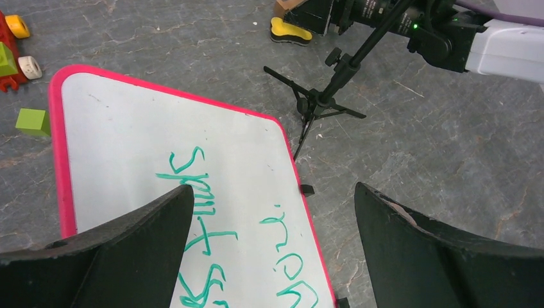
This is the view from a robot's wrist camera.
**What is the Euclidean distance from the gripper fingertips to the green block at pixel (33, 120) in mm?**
338 mm

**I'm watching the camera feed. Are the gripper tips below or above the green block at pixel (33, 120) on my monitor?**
below

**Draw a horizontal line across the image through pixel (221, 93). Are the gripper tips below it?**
yes

